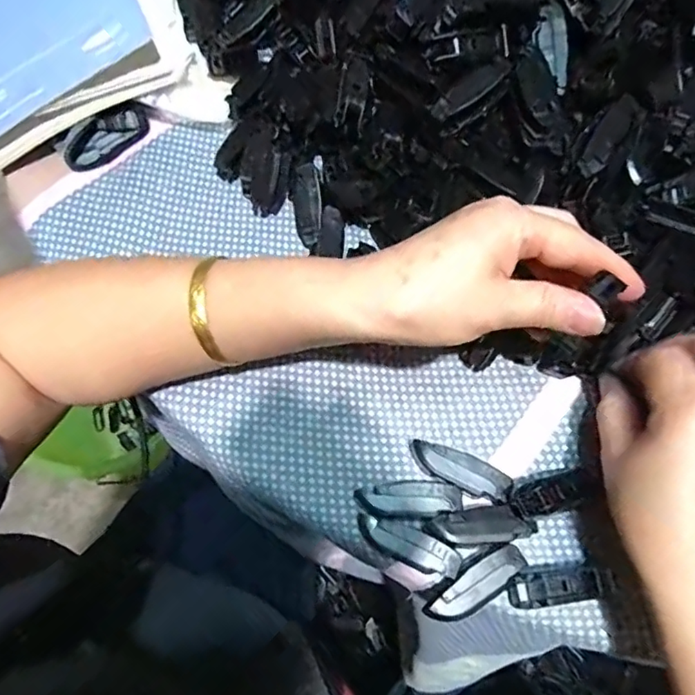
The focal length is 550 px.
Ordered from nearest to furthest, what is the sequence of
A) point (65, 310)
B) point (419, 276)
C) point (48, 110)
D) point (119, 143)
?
1. point (419, 276)
2. point (65, 310)
3. point (48, 110)
4. point (119, 143)

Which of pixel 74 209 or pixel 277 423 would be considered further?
pixel 74 209

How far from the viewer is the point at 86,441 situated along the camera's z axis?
78.8cm

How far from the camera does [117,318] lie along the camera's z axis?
10.87 inches

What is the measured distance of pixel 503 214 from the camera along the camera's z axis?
0.753 feet

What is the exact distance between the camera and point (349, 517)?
298 mm

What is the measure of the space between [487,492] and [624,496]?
66 millimetres

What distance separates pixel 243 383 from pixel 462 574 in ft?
0.51

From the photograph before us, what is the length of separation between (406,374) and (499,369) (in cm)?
5.5

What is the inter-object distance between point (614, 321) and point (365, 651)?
65.0 centimetres

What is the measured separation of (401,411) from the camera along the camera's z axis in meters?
0.32

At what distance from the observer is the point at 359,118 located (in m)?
0.33

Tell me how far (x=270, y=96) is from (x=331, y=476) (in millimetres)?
247

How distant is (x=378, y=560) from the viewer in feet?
0.97

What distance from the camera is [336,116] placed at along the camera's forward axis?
13.13 inches

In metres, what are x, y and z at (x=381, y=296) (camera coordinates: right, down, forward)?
(0.014, -0.021, 0.230)

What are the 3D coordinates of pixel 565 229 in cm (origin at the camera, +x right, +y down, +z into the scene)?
(9.4, -5.1, 23.9)

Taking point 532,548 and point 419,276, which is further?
point 532,548

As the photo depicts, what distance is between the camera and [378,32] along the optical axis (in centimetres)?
32.6

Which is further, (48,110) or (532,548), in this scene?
(48,110)

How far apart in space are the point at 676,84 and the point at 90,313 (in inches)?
12.18

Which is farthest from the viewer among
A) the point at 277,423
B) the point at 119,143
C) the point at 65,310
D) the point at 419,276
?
the point at 119,143

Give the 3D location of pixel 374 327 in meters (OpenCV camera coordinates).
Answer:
(0.011, -0.008, 0.231)
